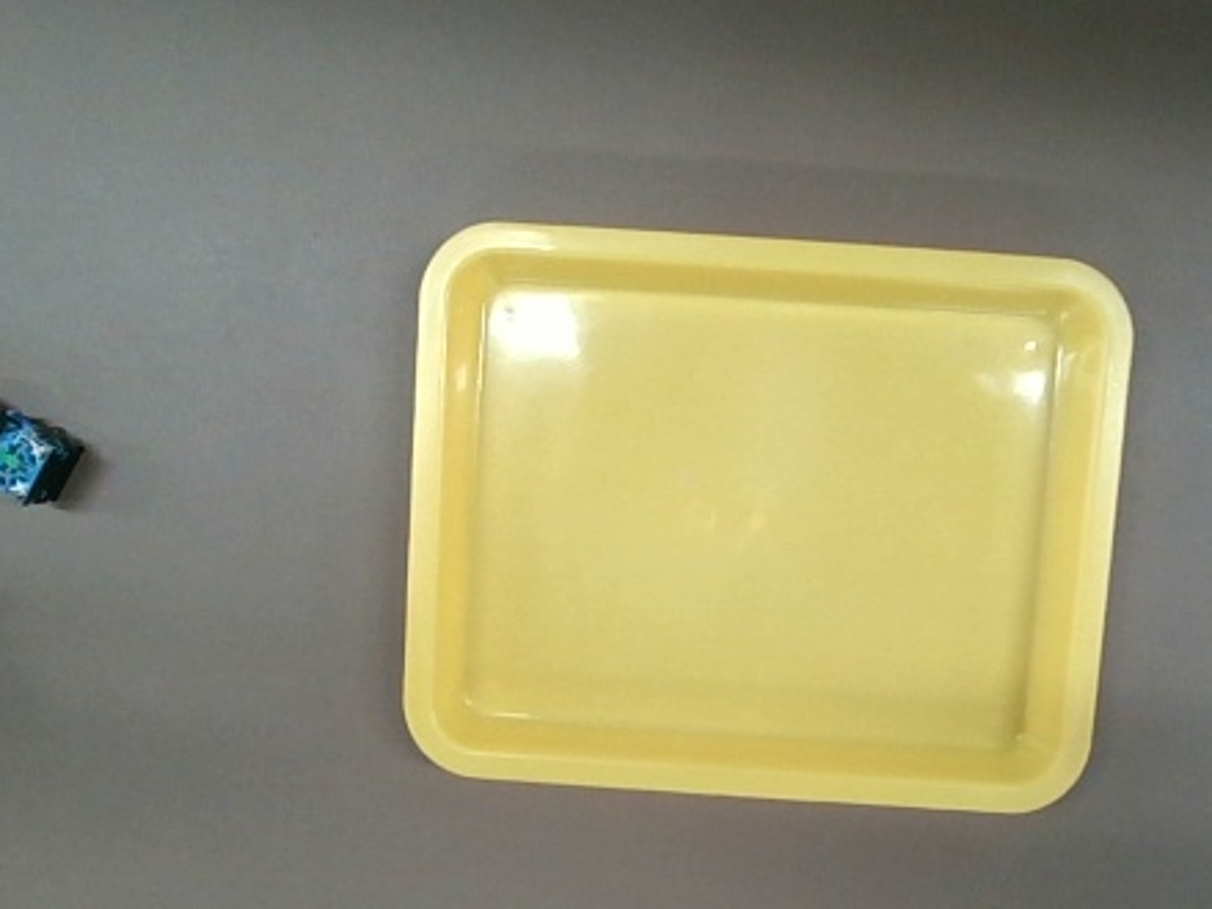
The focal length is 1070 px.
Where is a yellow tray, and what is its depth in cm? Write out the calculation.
Location: (761, 521)
Opposite edges: (414, 494), (1112, 541)
Span in the image = √((1112 − 414)² + (541 − 494)²) = 700 px
True span ≈ 33.6 cm
Depth = focal length × true span ÷ span in the image = 1070 × 33.6 ÷ 700 = 51.4 cm
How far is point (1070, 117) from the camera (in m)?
0.511
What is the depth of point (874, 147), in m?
0.514
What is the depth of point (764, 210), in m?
0.518
